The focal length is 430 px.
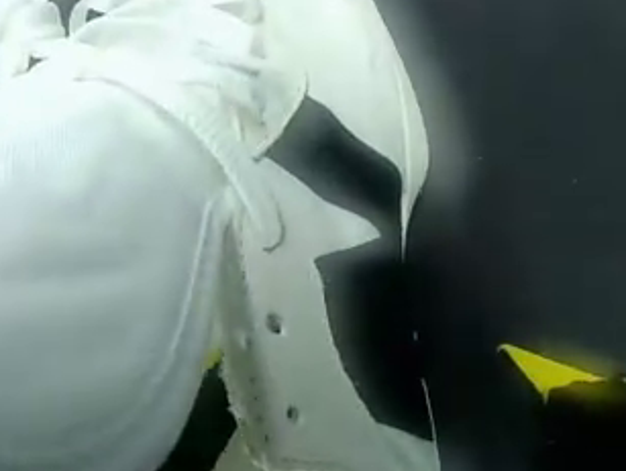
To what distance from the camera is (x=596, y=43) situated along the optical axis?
0.142m

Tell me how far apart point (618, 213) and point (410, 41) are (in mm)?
115

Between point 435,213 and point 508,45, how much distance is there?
7.6 cm

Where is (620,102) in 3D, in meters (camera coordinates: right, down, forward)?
(0.130, -0.055, 0.143)

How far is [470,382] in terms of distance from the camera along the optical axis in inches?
6.54

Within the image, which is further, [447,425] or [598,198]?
[447,425]

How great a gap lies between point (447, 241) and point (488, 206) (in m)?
0.021

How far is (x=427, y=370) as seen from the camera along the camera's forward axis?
0.552 ft

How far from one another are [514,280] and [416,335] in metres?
0.045

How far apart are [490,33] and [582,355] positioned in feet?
0.476

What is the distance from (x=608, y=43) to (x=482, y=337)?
140mm

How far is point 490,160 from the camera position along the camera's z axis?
156mm

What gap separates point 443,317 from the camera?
6.51 inches

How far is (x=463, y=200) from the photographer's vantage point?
6.28 inches

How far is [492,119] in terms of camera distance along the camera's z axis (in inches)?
6.07

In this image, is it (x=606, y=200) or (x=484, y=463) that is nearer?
(x=606, y=200)

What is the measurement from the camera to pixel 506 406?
0.540 ft

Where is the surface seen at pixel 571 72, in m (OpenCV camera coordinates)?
(0.106, -0.067, 0.146)

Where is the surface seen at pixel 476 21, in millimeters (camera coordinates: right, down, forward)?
(65, -87, 151)

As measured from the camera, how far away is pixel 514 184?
0.155m
